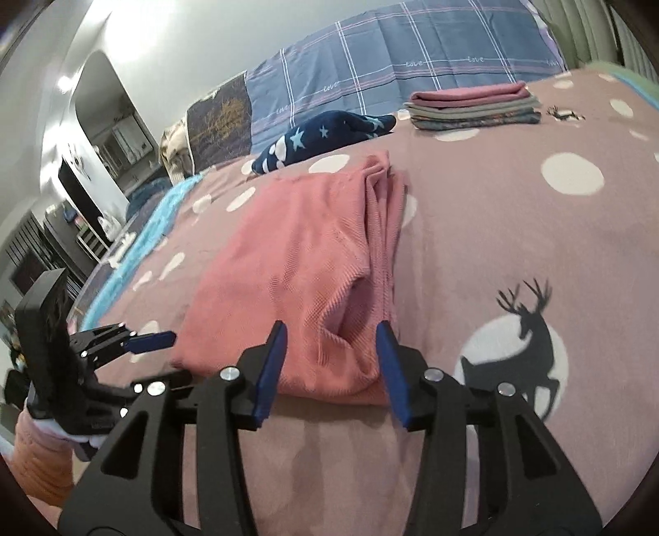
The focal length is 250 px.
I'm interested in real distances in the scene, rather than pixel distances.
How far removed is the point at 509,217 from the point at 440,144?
0.172 metres

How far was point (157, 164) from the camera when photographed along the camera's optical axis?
10.112ft

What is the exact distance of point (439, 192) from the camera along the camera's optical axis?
0.703 feet

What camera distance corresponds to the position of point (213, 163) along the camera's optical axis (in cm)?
119.9

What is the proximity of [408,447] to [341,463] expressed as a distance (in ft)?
0.116

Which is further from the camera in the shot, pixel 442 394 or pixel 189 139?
pixel 189 139

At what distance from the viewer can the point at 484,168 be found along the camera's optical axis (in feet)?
0.675

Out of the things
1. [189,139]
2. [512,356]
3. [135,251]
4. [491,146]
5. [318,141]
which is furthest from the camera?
[189,139]

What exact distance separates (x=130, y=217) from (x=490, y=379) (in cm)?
157.2

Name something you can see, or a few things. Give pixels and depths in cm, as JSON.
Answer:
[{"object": "navy star cloth", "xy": [321, 136], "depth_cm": 45.8}, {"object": "blue checked quilt", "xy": [412, 54], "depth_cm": 69.5}]

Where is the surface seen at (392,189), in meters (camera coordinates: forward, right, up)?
(0.239, 0.062, 0.070)

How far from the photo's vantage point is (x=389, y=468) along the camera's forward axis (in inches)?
3.46

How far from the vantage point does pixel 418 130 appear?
347 millimetres

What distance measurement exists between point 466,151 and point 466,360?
0.781 ft

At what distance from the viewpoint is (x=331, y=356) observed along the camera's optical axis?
0.129 meters

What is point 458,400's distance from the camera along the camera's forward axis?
0.061 metres

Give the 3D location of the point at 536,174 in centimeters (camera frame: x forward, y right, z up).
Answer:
(16.4, 19.1, 7.9)

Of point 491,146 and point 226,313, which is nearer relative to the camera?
point 226,313
